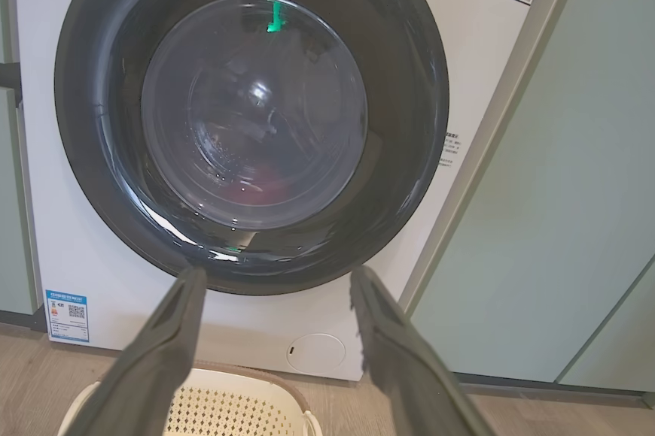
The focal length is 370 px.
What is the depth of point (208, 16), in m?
0.439
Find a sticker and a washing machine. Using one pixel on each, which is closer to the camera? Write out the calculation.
Sticker: at (65, 305), depth ≈ 63.5 cm
Washing machine: at (255, 104), depth ≈ 49.7 cm
Comparison: 49.7 < 63.5
Closer: washing machine
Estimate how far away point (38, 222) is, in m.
0.559
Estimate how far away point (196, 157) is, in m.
0.536
